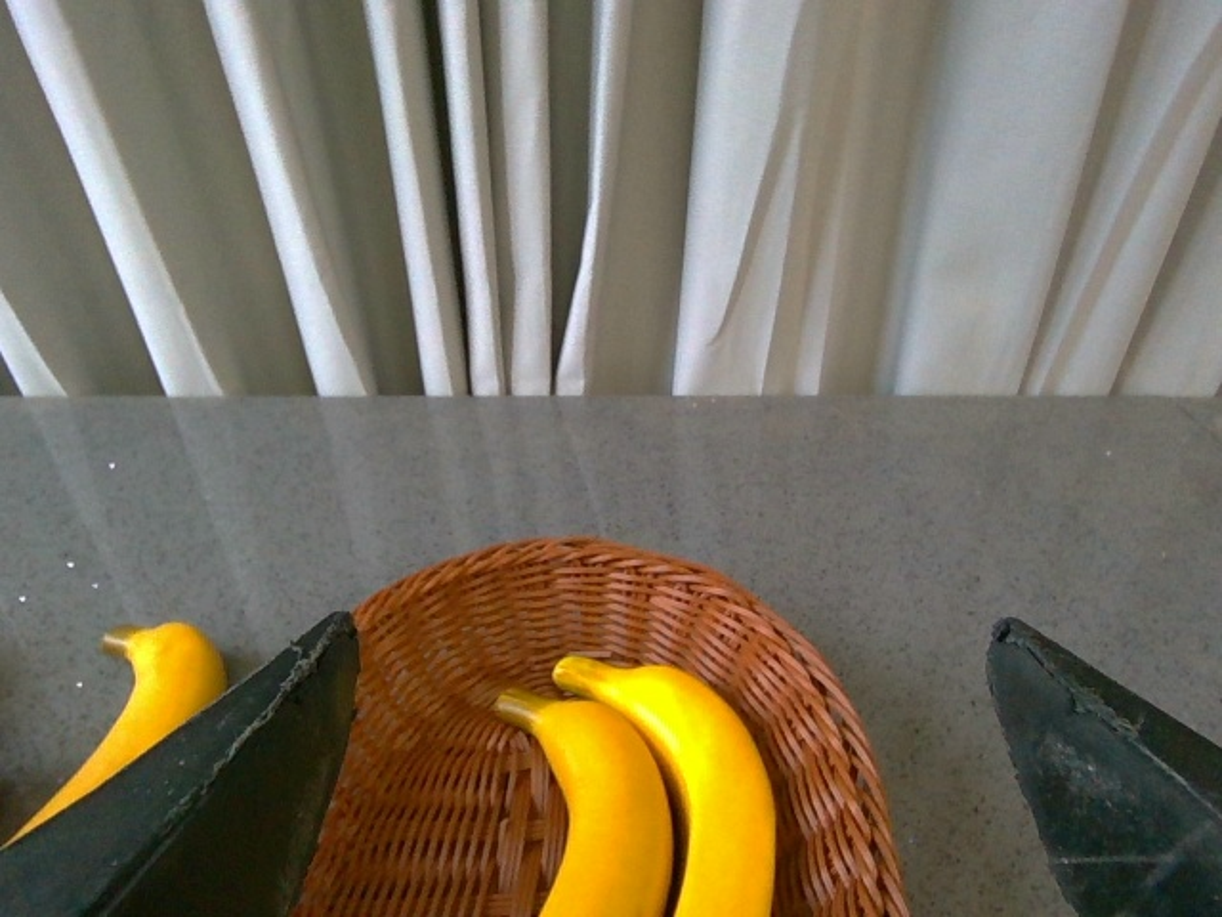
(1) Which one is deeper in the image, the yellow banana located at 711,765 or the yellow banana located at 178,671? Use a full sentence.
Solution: In this photo, of the yellow banana located at 178,671 and the yellow banana located at 711,765, the more distant one is the yellow banana located at 178,671.
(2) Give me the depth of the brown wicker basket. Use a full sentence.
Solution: The brown wicker basket appears at a camera distance of 12.8 inches.
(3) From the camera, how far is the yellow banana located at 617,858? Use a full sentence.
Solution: Looking through the camera, the yellow banana located at 617,858 is about 10.2 inches away.
